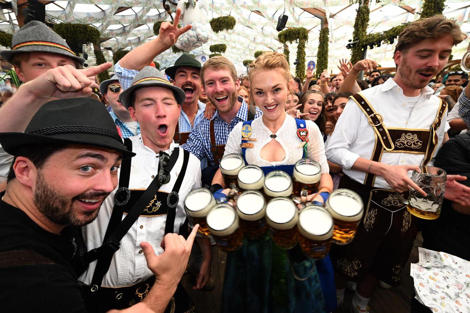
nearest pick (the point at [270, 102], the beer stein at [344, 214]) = beer stein at [344, 214]
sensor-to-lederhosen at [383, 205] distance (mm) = 1123
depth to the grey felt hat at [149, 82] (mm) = 914
